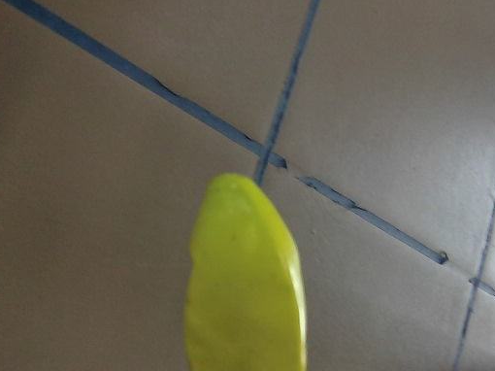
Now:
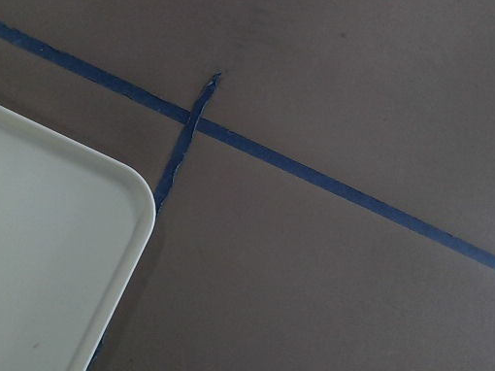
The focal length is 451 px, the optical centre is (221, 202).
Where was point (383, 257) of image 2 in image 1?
out of view
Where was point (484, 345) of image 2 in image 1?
[107, 161]
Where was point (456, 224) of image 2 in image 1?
[75, 12]
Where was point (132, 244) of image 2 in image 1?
out of view
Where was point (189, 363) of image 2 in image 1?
out of view
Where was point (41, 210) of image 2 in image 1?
out of view
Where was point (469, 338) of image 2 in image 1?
[86, 151]
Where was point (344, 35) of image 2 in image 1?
out of view
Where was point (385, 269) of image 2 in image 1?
out of view
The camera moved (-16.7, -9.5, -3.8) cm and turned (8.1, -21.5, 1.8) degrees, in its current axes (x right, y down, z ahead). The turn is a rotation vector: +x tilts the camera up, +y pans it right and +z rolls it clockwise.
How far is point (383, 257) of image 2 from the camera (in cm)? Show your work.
Same point in image 1: out of view, so can't triangulate
Estimated depth ~ 34.1 cm
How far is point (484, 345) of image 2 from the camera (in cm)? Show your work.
Same point in image 1: (107, 161)
Lens distortion: small
With the camera's turn undone = (107, 161) rotated by (-8.1, 21.5, -1.8) degrees = (279, 227)
Shift in x = 279 - 484 = -205 px
Pixels from centre = 279 - 221 = 58 px
Depth = (focal length * move right - pixels from centre * move ahead) / shift = (451 * (-16.7) - 58 * (-3.8)) / (-205) = (-7531.7 - (-220.4)) / (-205) = -7311.3 / (-205) = 35.7 cm
